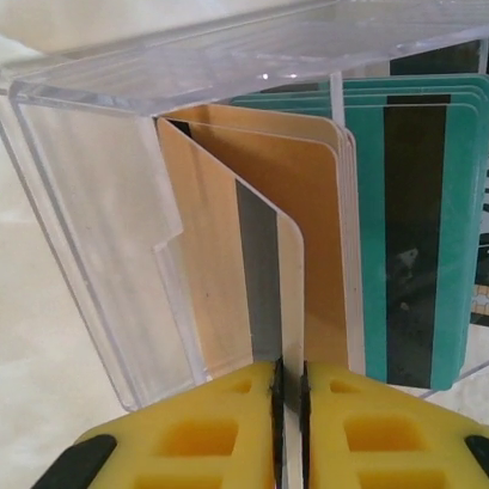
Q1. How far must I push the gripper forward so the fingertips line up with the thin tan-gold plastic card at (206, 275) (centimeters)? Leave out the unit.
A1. 2.3

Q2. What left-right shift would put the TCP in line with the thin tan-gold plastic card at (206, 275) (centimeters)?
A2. left by 2.0

